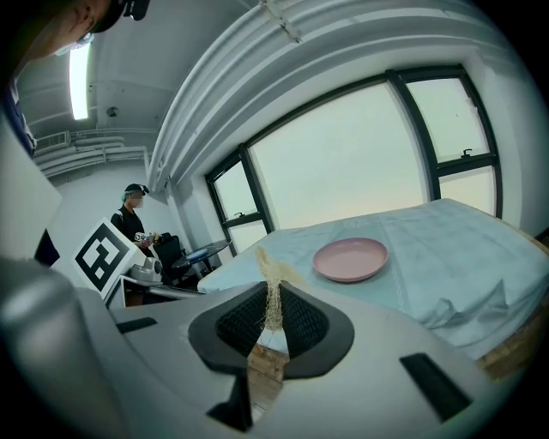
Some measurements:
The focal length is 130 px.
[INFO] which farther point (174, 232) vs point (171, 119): Point (174, 232)
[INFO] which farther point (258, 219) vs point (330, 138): Point (258, 219)
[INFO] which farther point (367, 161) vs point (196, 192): Point (196, 192)
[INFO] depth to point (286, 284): 9 centimeters
